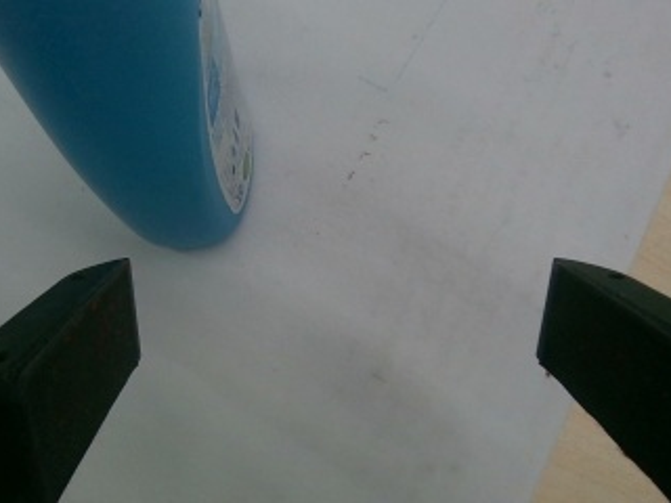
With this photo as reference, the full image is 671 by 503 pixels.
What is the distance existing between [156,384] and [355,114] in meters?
0.140

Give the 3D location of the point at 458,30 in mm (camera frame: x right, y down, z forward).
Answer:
(57, -104, 219)

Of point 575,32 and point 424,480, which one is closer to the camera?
point 424,480

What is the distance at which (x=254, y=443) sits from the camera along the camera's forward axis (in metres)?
0.164

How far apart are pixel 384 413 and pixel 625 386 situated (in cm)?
10.4

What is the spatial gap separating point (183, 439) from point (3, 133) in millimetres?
155

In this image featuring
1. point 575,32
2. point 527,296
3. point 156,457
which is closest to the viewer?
point 156,457

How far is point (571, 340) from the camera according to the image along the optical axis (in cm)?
9.1

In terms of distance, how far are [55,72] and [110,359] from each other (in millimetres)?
56

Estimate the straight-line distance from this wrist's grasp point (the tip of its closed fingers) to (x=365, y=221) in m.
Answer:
0.081

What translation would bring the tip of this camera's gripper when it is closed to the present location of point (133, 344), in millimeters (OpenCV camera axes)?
(-40, 13, -24)

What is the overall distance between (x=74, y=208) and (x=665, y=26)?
0.282m

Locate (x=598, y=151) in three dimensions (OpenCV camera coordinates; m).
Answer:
(0.113, -0.043, 0.206)

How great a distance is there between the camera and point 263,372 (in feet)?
0.560

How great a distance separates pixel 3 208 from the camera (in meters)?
0.180

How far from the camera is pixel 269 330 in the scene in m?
0.175

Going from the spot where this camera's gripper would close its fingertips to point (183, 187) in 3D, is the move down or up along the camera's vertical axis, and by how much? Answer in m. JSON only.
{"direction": "up", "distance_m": 0.025}

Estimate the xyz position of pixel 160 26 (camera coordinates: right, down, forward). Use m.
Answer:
(-0.035, -0.046, 0.089)

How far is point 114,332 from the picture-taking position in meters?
0.081

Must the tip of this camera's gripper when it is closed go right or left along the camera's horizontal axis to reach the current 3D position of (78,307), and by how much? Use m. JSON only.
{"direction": "left", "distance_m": 0.041}

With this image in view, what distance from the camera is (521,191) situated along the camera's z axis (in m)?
0.199

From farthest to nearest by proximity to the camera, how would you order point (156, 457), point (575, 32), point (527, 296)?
1. point (575, 32)
2. point (527, 296)
3. point (156, 457)

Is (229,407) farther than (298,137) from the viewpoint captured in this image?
No

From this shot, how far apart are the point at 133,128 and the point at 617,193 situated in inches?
7.60

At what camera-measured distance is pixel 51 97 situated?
9.0cm

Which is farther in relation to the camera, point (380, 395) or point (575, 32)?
point (575, 32)

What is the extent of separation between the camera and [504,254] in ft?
0.625
